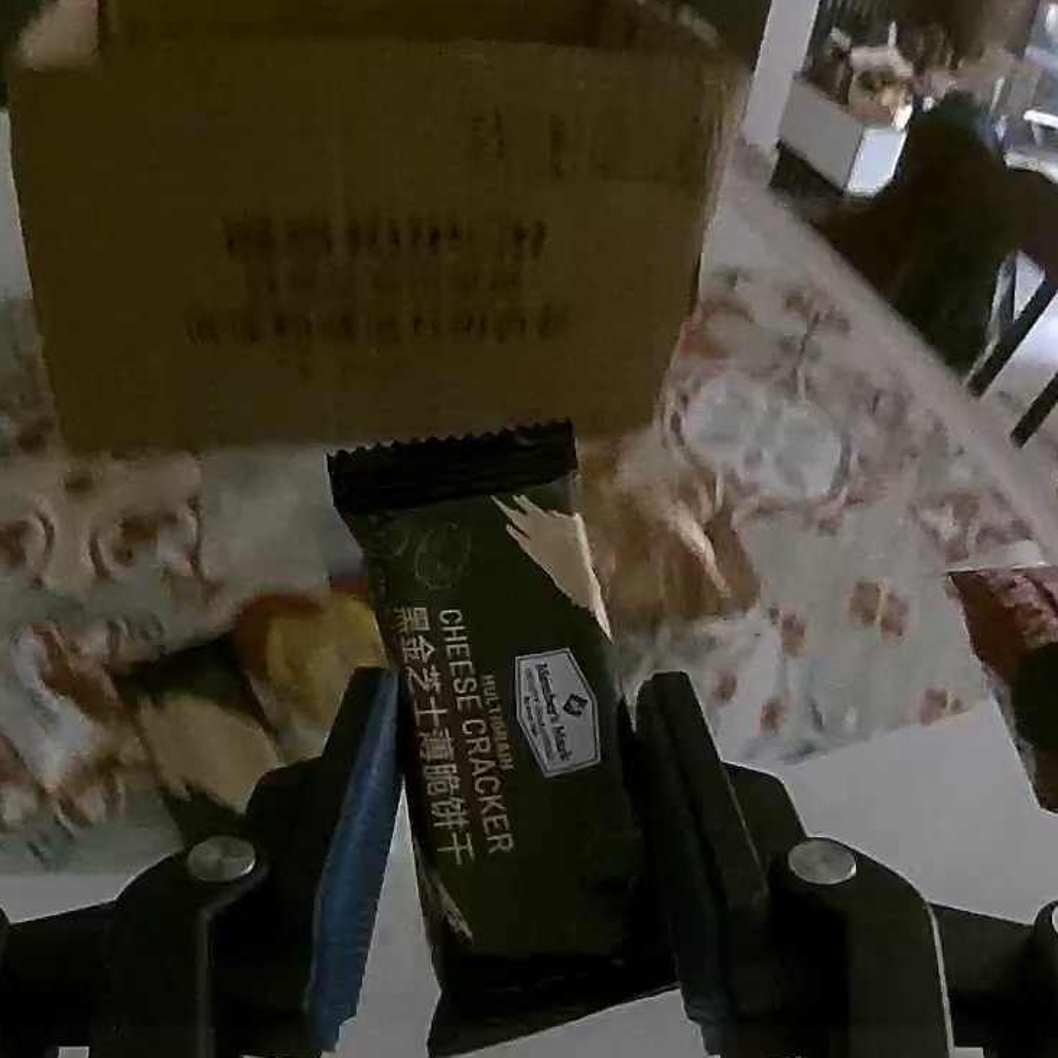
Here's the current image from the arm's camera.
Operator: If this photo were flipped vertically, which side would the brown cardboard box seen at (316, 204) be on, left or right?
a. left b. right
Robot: a
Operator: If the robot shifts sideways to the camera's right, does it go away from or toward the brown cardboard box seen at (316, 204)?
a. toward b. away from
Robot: b
